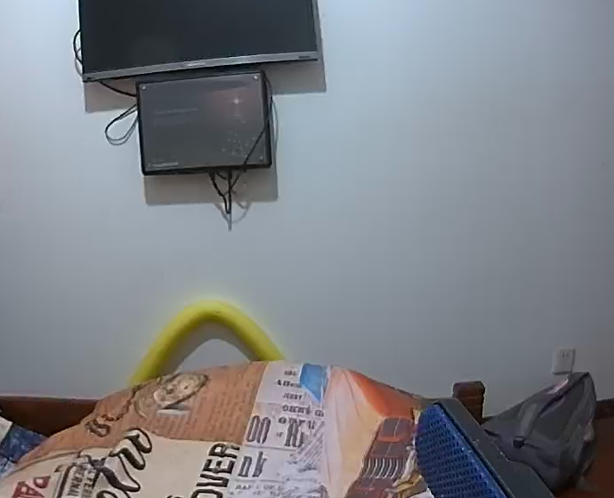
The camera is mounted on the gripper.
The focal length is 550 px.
| the surface at <148, 310> z-depth (feet) | 5.6 |
| range to the surface at <212, 471> (feet) | 2.3 |
| the surface at <380, 162> depth estimate (feet) | 5.5 |
| distance from camera to the surface at <574, 221> (feet) | 5.7 |
| depth of the surface at <415, 314> (feet) | 5.8 |
| the surface at <480, 184> depth from viewpoint (feet) | 5.6 |
| dist the surface at <212, 471> to the surface at <480, 184> (feet) | 4.3 |
